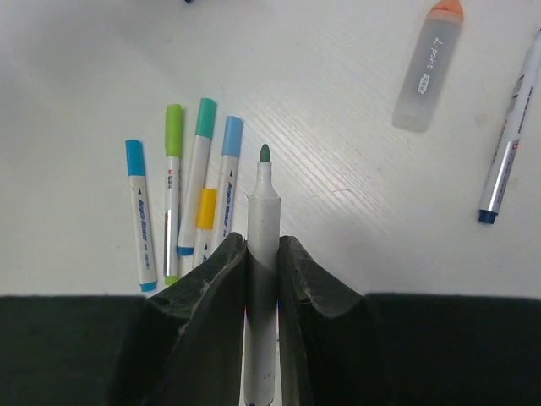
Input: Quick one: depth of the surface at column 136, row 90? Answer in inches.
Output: 11.0 inches
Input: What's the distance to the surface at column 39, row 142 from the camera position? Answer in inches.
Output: 11.7 inches
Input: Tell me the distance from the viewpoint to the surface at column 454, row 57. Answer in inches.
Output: 8.9 inches
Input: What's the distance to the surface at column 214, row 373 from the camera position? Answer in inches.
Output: 2.5 inches
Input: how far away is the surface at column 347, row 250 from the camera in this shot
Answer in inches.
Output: 9.2 inches
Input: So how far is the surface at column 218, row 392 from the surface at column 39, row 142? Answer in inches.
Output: 12.4 inches
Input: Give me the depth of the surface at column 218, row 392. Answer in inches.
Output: 2.8 inches
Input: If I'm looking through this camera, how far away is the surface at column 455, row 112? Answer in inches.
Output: 8.8 inches
